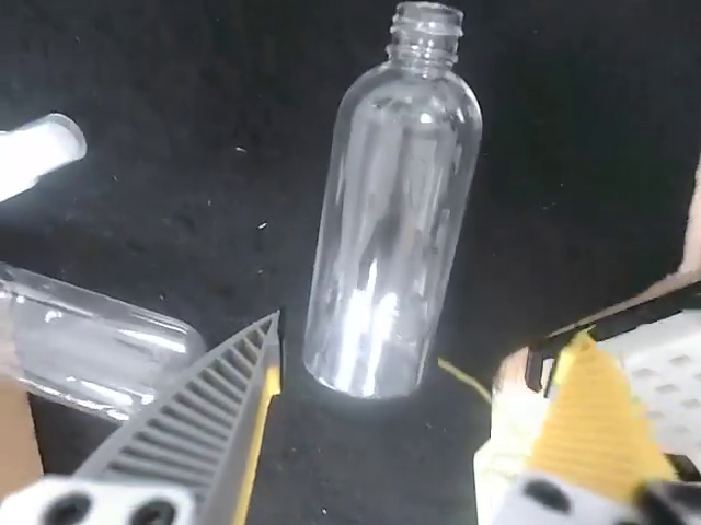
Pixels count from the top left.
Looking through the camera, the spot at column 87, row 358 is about 23.6 cm away.
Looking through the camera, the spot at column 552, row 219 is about 17.2 cm away.
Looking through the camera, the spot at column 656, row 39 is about 15.0 cm away.
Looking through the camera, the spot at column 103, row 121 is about 20.9 cm away.
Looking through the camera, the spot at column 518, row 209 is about 17.3 cm away.
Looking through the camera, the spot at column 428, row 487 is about 20.8 cm away.
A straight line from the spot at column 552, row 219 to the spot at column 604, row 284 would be 2.9 cm long.
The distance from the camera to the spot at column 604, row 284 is 17.3 cm.
